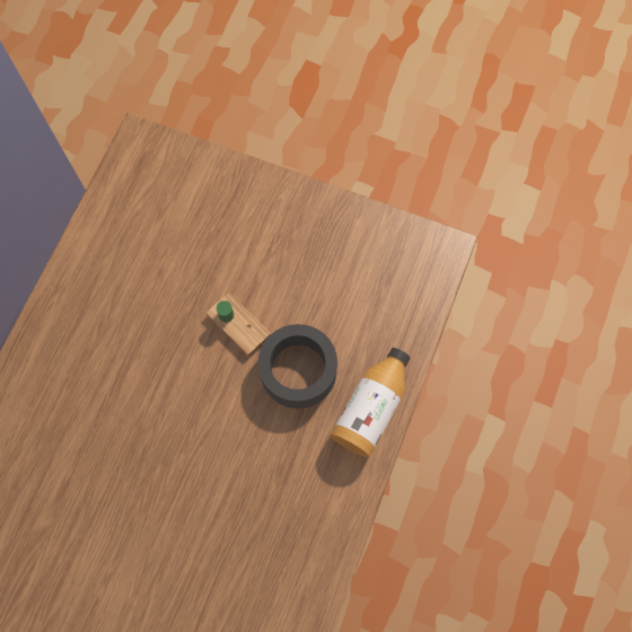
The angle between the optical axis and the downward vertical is 18 deg.
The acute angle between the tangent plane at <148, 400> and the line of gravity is 90 deg.
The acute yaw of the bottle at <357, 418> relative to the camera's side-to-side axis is 61 deg.
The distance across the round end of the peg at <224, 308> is 0.9 in.
